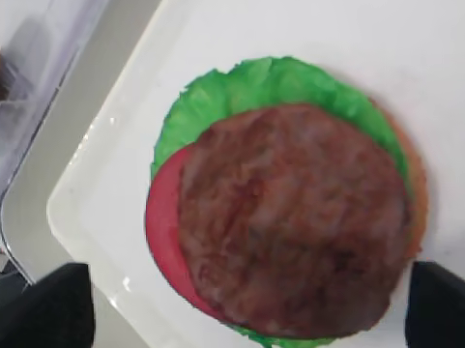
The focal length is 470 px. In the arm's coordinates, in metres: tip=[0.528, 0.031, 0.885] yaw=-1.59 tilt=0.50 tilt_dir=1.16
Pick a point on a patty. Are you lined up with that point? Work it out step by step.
Patty: at (298, 217)
Spot straight below the gripper: (346, 217)
Gap right in the picture ~ 0.002 m
Gap up in the picture ~ 0.014 m
Picture right, in the arm's axes = (cos(yaw), sin(yaw)) = (cos(-1.59), sin(-1.59)) = (-0.019, -1.000)
Picture up, in the arm's axes = (-sin(yaw), cos(yaw)) = (1.000, -0.019)
Move = gap right * picture right + gap up * picture up = 0.002 * (-0.019, -1.000) + 0.014 * (1.000, -0.019) = (0.014, -0.002) m
New position = tip + move = (0.528, 0.031) + (0.014, -0.002) = (0.542, 0.029) m
Distance to move = sqrt(0.014**2 + (-0.002)**2) = 0.014 m
Lined up (within 0.02 m)? 0.014 < 0.02, so yes
